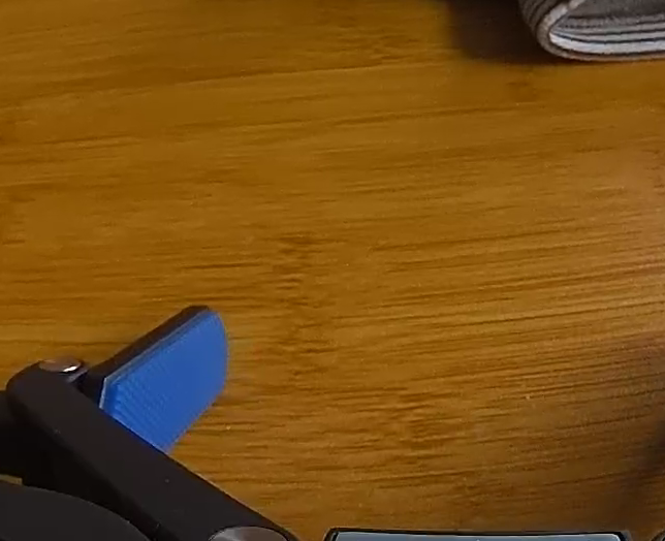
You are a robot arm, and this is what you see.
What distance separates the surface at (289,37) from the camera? Around 23.4 cm
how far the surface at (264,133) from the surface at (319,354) Around 7.2 cm
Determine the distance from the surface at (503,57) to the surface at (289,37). Around 6.7 cm
